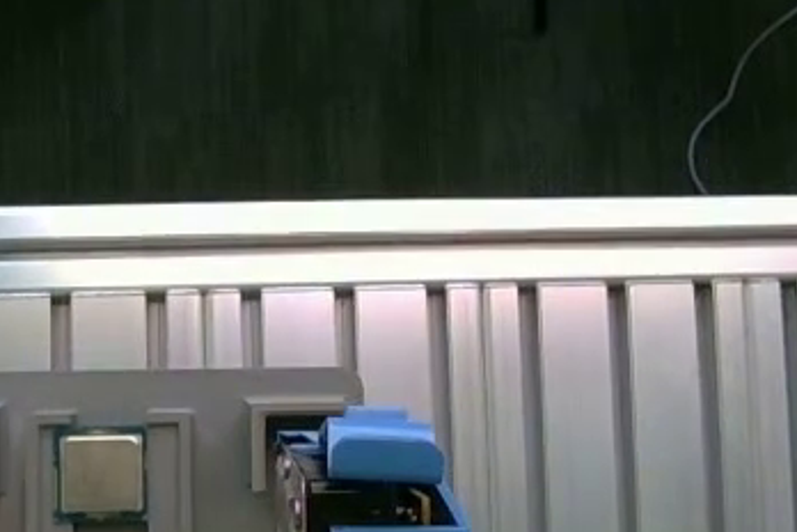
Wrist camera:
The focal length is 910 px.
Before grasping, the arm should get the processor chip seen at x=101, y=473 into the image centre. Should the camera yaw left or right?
left
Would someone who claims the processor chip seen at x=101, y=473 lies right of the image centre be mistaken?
yes
